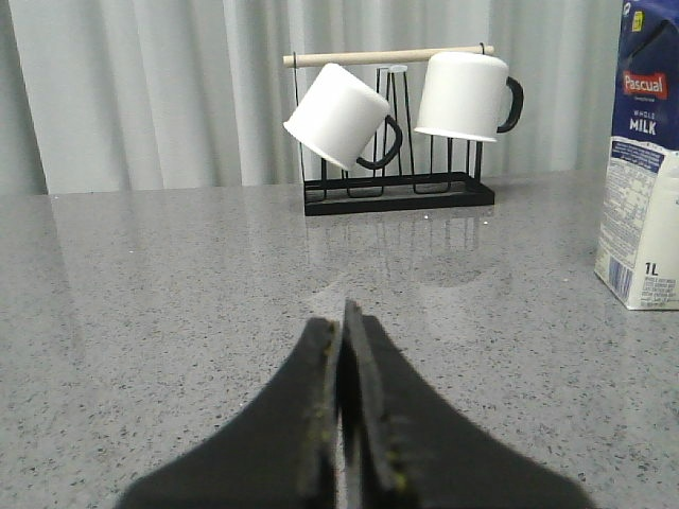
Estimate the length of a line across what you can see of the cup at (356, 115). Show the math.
Actual size ≈ 8.8 cm
Opposite edges: (326, 159), (374, 90)
Apparent size = sqrt((374 - 326)^2 + (159 - 90)^2) = 84 px
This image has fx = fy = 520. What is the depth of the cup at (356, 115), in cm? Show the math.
Distance = focal length * actual size / apparent size = 520 * 8.8 / 84 = 54.5 cm
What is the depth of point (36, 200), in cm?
75.3
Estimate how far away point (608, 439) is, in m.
0.243
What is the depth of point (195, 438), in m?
0.255
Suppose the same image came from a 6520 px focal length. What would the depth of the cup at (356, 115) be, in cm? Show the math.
Distance = focal length * actual size / apparent size = 6520 * 8.8 / 84 = 683.0 cm
